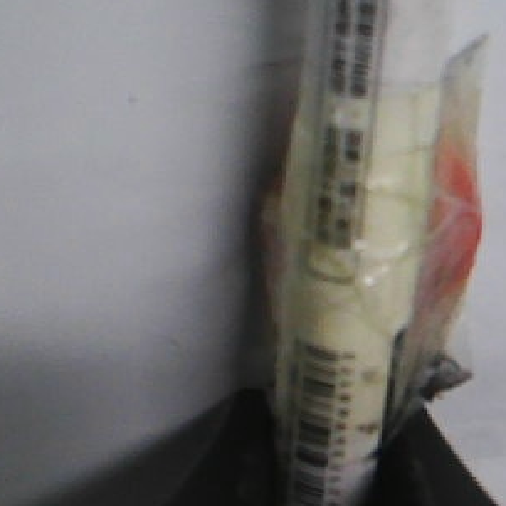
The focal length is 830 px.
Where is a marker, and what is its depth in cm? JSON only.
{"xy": [355, 202], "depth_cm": 8.8}
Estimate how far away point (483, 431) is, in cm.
13.5
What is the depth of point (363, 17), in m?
0.083
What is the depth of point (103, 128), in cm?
10.1
